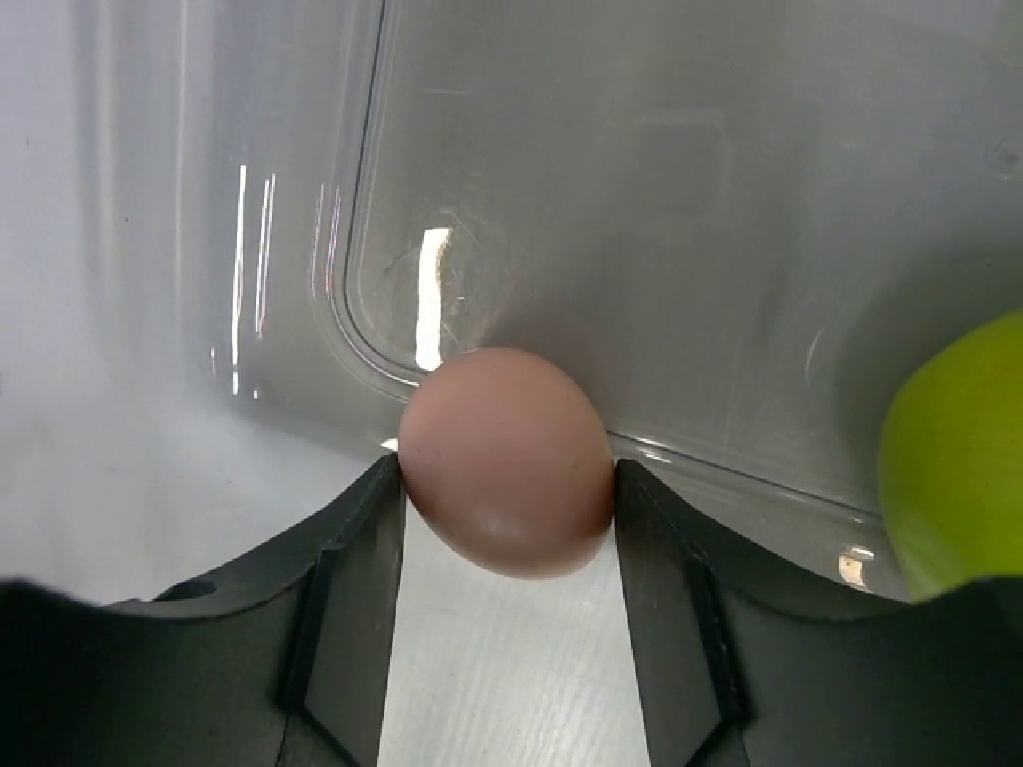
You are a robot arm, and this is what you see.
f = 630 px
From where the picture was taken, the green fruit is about 11 centimeters away.
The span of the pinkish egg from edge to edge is 5 centimeters.
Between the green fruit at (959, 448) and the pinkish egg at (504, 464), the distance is 8 centimeters.
